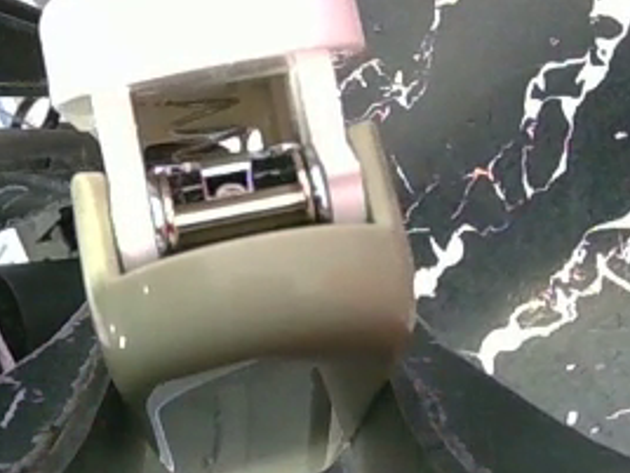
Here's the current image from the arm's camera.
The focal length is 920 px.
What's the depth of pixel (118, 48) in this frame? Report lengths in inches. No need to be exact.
4 inches.
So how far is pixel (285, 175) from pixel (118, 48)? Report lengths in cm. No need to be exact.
Just about 2 centimeters.
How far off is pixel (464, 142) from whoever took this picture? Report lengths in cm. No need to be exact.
30 centimeters.
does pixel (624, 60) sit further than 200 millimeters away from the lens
yes
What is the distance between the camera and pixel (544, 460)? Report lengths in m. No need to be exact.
I'd say 0.07 meters.
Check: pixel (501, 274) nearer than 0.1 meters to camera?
no
